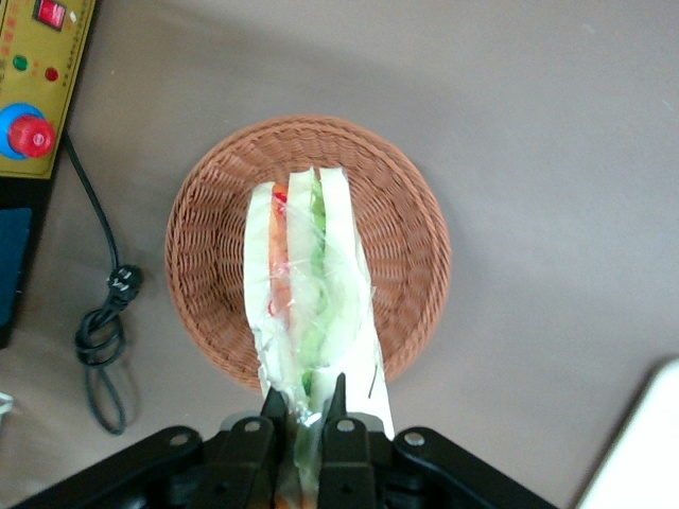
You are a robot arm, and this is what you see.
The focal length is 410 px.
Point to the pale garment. No pale garment visible.
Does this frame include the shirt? No.
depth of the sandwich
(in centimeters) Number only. 15.3
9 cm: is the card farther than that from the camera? Not visible.
